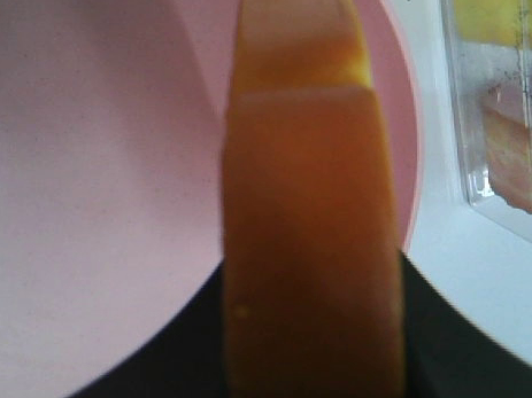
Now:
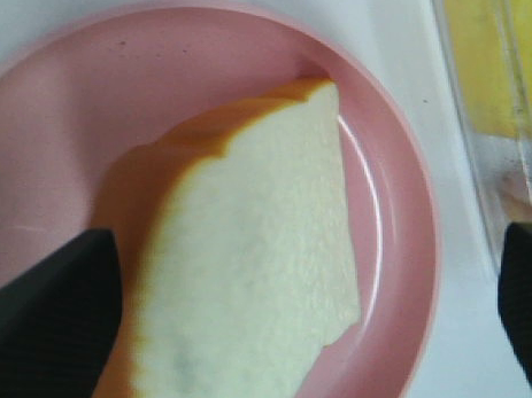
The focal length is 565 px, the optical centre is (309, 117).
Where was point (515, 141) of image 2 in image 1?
[514, 49]
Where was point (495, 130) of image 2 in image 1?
[490, 36]
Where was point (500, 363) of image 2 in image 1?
[461, 286]
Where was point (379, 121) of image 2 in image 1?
[363, 17]
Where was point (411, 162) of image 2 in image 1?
[397, 70]
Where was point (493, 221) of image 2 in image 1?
[469, 140]
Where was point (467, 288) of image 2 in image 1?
[435, 212]
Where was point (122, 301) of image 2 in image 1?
on the gripper
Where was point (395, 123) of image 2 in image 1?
[383, 21]
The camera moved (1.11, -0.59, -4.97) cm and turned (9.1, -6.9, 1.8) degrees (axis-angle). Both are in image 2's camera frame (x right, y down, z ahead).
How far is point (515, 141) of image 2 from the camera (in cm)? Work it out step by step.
Match in image 1: (514, 49)
Lens distortion: small
With the camera's turn undone = (514, 49) rotated by (-9.1, 6.9, -1.8) degrees = (592, 130)
Shift in x = 592 - 515 = 77 px
Pixels from centre = 592 - 309 = 283 px
Depth = (focal length * move right - pixels from centre * move ahead) / shift = (565 * 1.11 - 283 * (-4.97)) / 77 = (627.15 - (-1406.51)) / 77 = 2033.66 / 77 = 26.4 cm
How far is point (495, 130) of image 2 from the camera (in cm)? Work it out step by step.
Match in image 1: (490, 36)
Lens distortion: small
With the camera's turn undone = (490, 36) rotated by (-9.1, 6.9, -1.8) degrees = (565, 118)
Shift in x = 565 - 495 = 70 px
Pixels from centre = 565 - 309 = 256 px
Depth = (focal length * move right - pixels from centre * move ahead) / shift = (565 * 1.11 - 256 * (-4.97)) / 70 = (627.15 - (-1272.32)) / 70 = 1899.47 / 70 = 27.1 cm
